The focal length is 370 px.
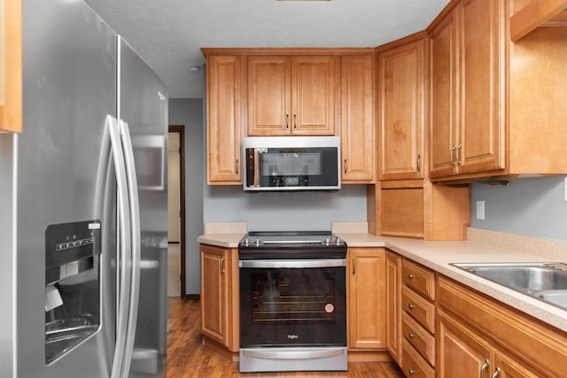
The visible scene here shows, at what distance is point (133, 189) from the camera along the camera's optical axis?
1.08 metres

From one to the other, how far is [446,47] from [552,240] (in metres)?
1.29

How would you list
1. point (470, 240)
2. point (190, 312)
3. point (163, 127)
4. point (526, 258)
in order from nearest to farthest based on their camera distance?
point (163, 127), point (526, 258), point (470, 240), point (190, 312)

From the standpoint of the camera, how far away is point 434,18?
97.0 inches

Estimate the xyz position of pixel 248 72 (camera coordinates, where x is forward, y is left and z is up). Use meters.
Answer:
(2.97, 0.28, 0.94)

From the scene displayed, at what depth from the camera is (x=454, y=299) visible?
1.64 metres

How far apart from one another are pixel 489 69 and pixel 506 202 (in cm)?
81

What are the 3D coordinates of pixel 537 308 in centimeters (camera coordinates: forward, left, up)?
(109, -74, -35)

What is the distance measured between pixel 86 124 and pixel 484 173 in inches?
72.5

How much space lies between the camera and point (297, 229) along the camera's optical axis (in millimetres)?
3307

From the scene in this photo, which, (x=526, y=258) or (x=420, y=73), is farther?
(x=420, y=73)

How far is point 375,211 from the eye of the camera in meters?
3.06

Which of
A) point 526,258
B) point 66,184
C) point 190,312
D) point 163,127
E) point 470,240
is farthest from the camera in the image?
point 190,312

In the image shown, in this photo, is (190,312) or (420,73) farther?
(190,312)

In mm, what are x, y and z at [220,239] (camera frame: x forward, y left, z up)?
(2806, 477, -383)

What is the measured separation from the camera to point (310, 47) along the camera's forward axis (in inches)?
116

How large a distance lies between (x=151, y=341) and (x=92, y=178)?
73 centimetres

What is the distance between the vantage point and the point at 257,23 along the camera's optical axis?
2.52 meters

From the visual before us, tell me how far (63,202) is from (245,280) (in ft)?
6.11

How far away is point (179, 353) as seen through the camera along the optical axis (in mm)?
2857

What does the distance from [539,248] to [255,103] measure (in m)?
2.12

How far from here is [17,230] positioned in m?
0.69
